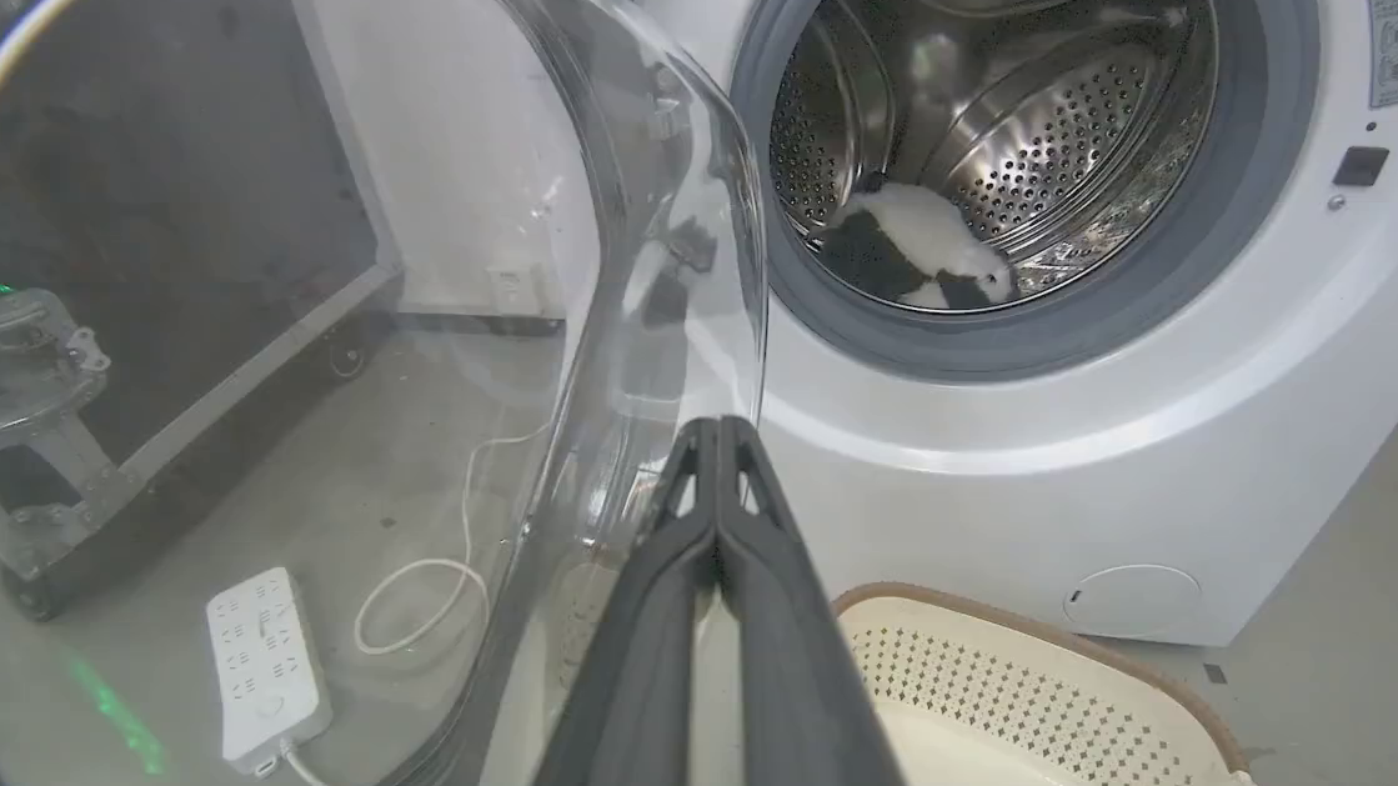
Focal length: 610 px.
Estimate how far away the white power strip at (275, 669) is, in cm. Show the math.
Physical span ≈ 10.0 cm
Opposite edges: (219, 684), (314, 660)
Span in the image = √((314 - 219)² + (684 - 660)²) = 98 px
Depth = focal length · physical span / span in the image = 610 · 10.0 / 98 = 62.2 cm
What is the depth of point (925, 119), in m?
0.704
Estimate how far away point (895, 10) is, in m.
0.644
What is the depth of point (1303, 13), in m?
0.297
